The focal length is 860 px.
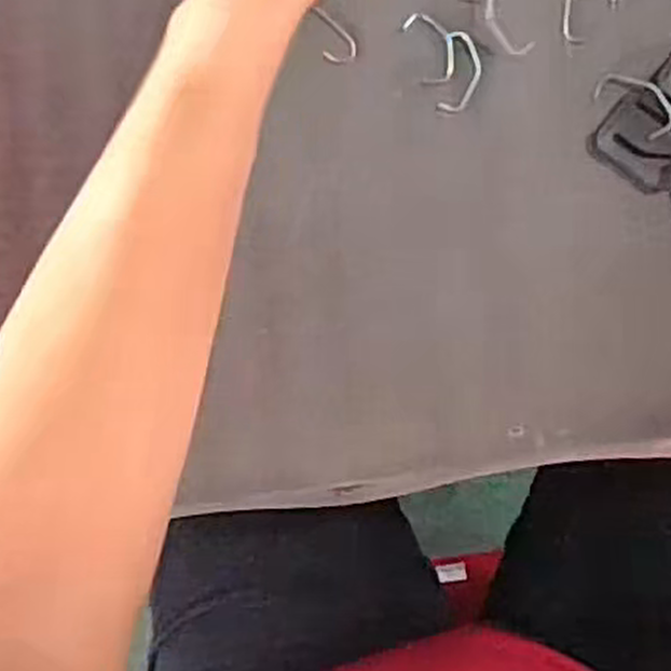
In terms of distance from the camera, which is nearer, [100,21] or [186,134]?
[186,134]

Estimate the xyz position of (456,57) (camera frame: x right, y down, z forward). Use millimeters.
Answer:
(54, -123, 365)

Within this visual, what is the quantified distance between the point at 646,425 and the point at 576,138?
0.419ft

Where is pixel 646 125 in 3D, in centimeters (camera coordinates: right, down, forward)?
(13.5, -9.1, 35.6)

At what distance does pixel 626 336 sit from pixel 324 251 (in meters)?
0.14

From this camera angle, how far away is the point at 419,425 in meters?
0.38

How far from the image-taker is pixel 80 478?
26.7 cm

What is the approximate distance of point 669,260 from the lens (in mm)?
364

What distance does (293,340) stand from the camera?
38.3cm

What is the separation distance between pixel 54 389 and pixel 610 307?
231 mm

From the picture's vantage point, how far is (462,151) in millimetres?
366

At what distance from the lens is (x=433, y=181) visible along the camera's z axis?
0.37 meters

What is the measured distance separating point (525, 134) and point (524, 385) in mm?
110

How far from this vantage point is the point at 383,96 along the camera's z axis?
1.205 ft

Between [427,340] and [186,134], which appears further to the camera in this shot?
[427,340]

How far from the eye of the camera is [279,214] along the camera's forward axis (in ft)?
1.22

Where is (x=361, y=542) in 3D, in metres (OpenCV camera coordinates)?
(0.017, 0.117, 0.522)

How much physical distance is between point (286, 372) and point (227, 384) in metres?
0.03

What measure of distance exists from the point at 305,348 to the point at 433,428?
65mm

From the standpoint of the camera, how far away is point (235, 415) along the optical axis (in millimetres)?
387
